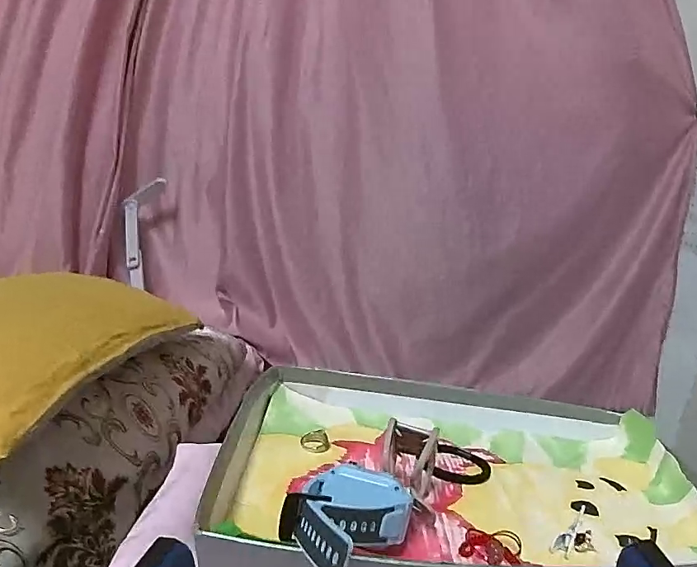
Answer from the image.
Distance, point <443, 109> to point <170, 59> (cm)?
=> about 76 cm
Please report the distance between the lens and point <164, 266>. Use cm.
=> about 136 cm
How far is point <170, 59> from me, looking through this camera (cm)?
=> about 128 cm
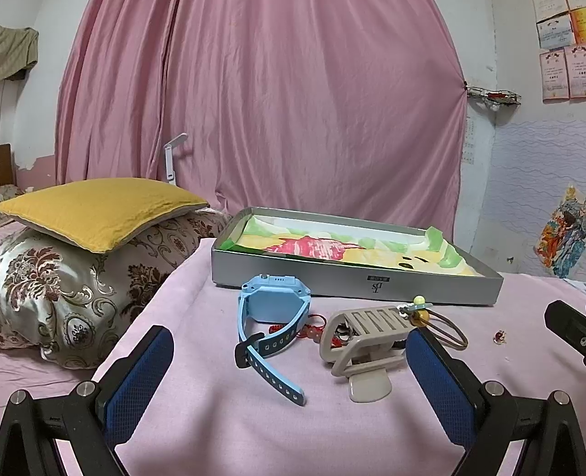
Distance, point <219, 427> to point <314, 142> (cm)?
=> about 130 cm
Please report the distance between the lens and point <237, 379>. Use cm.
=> about 16 cm
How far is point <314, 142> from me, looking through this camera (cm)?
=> about 128 cm
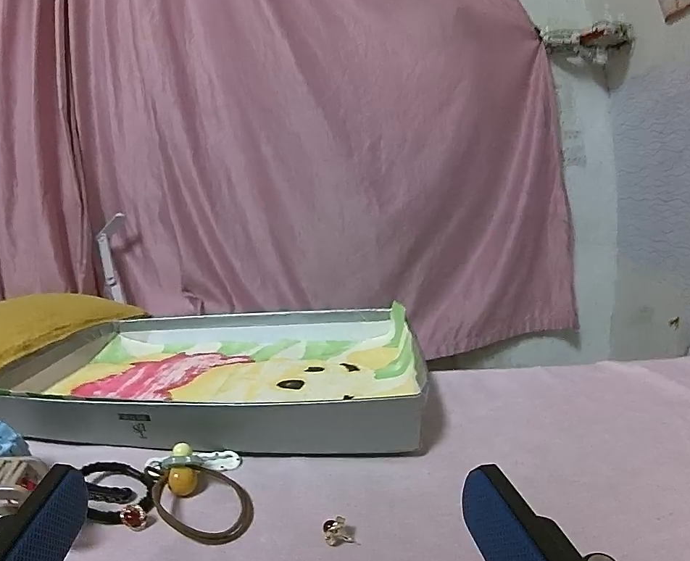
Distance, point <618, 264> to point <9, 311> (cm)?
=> about 171 cm
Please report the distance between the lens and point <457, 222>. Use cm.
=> about 132 cm
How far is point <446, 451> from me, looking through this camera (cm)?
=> about 25 cm
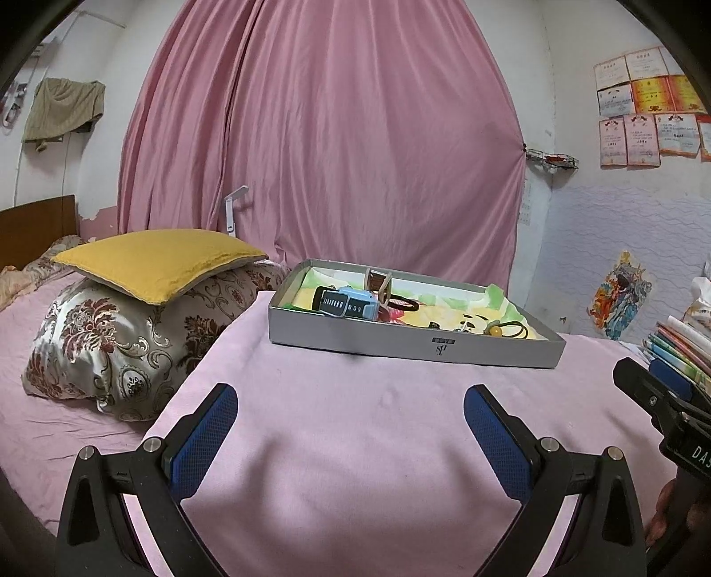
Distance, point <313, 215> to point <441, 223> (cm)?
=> about 64 cm
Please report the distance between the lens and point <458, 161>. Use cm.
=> about 113 cm
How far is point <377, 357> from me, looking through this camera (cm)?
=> about 25 cm
